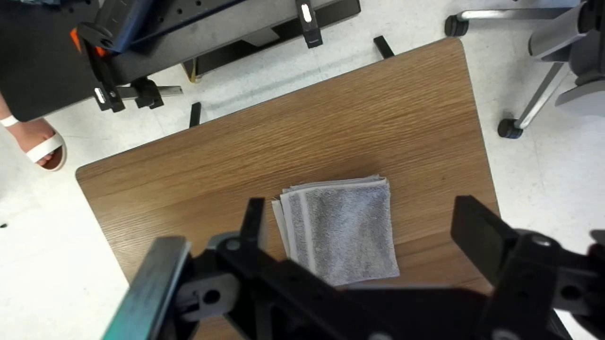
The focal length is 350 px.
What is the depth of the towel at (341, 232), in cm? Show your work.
Real span ≈ 17.8 cm
Edges: (282, 239), (392, 226)
Span in pixels = √((392 - 282)² + (239 - 226)²) = 111 px
Depth = focal length × real span / span in pixels = 350 × 17.8 / 111 = 56.1 cm
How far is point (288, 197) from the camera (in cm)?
53.9
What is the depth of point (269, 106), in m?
0.518
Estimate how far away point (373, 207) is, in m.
0.527
